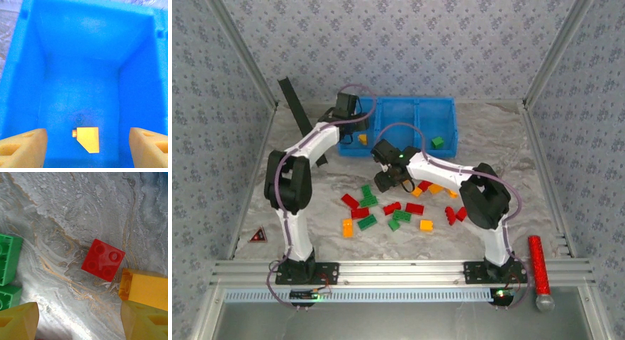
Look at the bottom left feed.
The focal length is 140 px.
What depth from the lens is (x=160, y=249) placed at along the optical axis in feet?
0.480

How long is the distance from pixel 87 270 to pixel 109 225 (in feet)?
0.175

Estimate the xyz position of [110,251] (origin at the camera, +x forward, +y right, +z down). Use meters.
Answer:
(0.127, 0.024, -0.004)

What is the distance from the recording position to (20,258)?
0.484ft

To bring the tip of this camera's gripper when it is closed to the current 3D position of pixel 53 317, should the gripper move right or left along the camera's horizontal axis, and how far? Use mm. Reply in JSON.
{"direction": "left", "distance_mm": 33}

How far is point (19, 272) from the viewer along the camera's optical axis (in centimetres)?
14.9

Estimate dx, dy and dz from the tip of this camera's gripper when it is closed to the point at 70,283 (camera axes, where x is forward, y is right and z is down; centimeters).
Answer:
(5.7, -1.2, -0.5)

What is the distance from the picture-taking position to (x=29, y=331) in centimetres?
7.7

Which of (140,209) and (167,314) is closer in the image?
(167,314)

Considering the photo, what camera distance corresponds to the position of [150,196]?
0.142m

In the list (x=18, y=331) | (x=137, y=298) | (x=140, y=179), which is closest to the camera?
(x=18, y=331)

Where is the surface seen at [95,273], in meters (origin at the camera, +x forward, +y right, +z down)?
(0.129, 0.010, 0.016)

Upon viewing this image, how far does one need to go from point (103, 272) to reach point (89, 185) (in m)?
0.091

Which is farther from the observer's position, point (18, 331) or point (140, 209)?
point (140, 209)

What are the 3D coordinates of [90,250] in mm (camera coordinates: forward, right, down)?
(129, 6, -5)

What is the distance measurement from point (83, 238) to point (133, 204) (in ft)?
0.202

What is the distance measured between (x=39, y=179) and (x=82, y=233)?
0.072 m

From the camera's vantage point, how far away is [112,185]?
0.462ft

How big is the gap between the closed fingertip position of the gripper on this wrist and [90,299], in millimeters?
60

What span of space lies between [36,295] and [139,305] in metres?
0.111

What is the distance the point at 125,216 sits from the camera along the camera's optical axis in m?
0.143

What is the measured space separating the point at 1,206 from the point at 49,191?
5.4 cm

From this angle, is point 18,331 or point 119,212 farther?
point 119,212

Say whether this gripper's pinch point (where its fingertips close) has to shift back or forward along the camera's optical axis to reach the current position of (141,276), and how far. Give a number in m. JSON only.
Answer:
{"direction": "forward", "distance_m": 0.024}

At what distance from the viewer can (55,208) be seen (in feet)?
0.469

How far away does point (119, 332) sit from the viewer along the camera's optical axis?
154 mm

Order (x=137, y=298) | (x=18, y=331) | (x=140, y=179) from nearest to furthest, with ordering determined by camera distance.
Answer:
(x=18, y=331) < (x=137, y=298) < (x=140, y=179)
